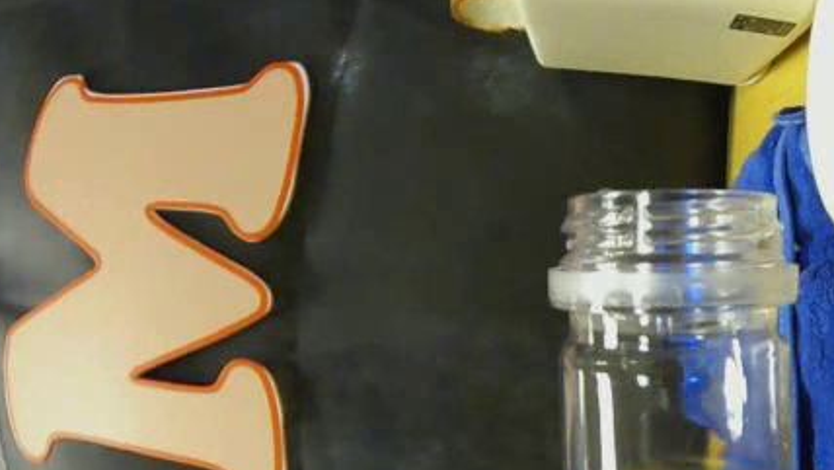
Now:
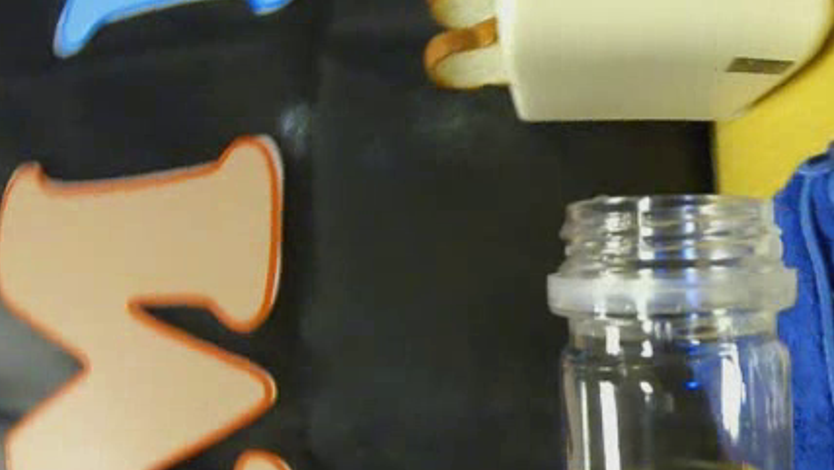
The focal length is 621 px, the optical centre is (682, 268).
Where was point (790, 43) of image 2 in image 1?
[791, 5]
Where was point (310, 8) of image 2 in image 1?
out of view
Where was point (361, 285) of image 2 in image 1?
[367, 211]
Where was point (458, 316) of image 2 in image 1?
[456, 250]
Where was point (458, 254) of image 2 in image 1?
[464, 190]
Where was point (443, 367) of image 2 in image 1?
[433, 297]
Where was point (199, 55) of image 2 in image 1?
out of view
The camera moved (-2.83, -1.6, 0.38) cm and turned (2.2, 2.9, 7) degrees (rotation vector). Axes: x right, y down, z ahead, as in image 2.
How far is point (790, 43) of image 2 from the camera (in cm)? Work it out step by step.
Same point in image 1: (791, 5)
Lens distortion: too large to triangulate
Depth by eye ≈ 26.8 cm
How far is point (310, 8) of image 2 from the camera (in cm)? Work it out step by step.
Same point in image 1: out of view, so can't triangulate
Depth by eye ≈ 39.8 cm
